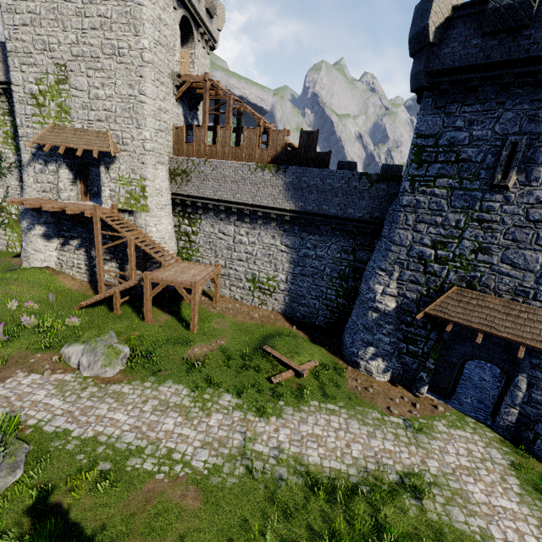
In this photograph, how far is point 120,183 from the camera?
18562 millimetres

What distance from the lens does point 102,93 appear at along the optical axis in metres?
17.2

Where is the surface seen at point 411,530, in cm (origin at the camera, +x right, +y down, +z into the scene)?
(409, 758, 791)

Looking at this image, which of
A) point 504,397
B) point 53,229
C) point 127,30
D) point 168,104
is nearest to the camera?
point 504,397

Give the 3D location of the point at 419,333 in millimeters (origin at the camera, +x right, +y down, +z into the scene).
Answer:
(7357, 3081, 13414)

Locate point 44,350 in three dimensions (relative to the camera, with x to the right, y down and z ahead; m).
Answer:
(-11.36, 3.97, 13.59)

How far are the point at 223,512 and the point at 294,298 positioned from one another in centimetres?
1264

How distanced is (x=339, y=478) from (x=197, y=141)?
20.6 metres

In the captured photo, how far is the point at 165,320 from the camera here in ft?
56.5

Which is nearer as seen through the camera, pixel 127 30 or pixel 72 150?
pixel 127 30

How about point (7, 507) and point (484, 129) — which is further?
point (484, 129)

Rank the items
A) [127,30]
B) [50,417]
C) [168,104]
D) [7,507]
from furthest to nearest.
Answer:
1. [168,104]
2. [127,30]
3. [50,417]
4. [7,507]

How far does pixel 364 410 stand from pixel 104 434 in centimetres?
1051

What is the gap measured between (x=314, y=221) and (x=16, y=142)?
2505 cm

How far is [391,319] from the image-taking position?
45.9 feet

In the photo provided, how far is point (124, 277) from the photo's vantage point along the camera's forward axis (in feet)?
64.8

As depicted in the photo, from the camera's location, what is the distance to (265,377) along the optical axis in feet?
44.6

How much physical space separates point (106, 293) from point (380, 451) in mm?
16827

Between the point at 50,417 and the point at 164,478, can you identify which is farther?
the point at 50,417

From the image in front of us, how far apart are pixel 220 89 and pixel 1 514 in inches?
885

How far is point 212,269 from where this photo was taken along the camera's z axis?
1823 centimetres

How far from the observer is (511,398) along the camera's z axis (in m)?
11.4

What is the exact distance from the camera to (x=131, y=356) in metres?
13.6
